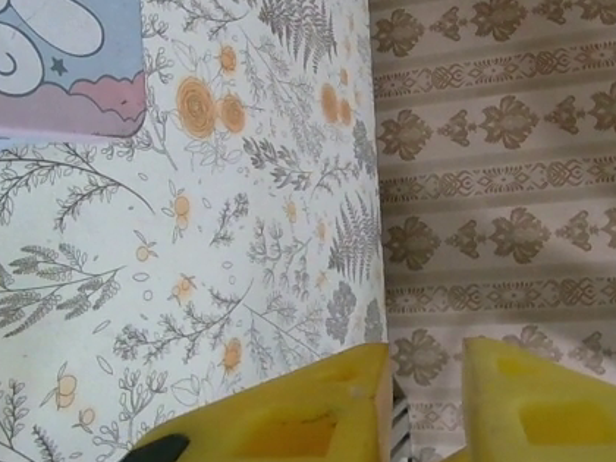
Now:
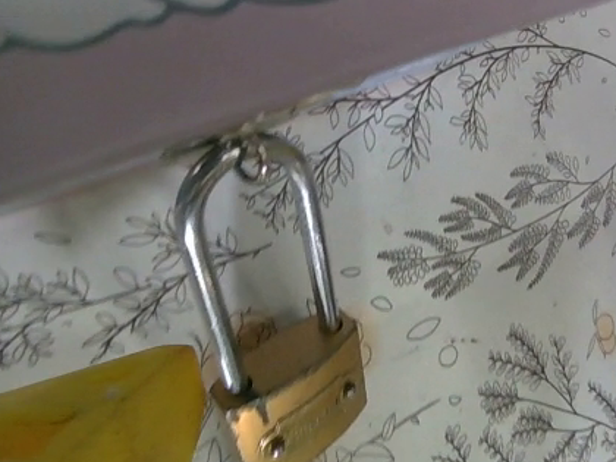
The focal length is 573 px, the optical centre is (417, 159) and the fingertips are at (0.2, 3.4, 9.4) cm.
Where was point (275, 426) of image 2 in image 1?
out of view
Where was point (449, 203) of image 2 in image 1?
out of view
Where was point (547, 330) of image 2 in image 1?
[10, 374]
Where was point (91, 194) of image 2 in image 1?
out of view
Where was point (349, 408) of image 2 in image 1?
out of view
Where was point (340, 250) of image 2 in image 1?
out of view
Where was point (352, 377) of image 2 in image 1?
out of view
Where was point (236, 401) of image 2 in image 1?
out of view
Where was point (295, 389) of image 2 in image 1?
out of view
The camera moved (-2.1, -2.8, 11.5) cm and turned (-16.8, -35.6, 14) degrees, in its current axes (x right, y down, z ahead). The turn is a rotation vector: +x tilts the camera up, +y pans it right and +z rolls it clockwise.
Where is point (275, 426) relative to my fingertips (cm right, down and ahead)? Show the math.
Match in image 1: out of view, so can't triangulate
Estimated depth ≈ 10.6 cm
Right of the camera = (x − centre x) × depth ÷ focal length = (275 − 417) × 10.6 ÷ 573 = -2.6 cm
Down from the camera = (y − centre y) × depth ÷ focal length = (426 − 159) × 10.6 ÷ 573 = 4.9 cm
Offset = (right, down, depth) − fingertips = (-2.6, 4.9, 10.6) − (0.2, 3.4, 9.4) = (-2.8, 1.5, 1.2) cm
Between the fingers? no
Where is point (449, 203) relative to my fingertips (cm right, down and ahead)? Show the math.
Match in image 1: out of view, so can't triangulate
Estimated depth ≈ 16.2 cm
Right of the camera = (x − centre x) × depth ÷ focal length = (449 − 417) × 16.2 ÷ 573 = 0.9 cm
Down from the camera = (y − centre y) × depth ÷ focal length = (203 − 159) × 16.2 ÷ 573 = 1.2 cm
Offset = (right, down, depth) − fingertips = (0.9, 1.2, 16.2) − (0.2, 3.4, 9.4) = (0.7, -2.2, 6.8) cm
Between the fingers? no
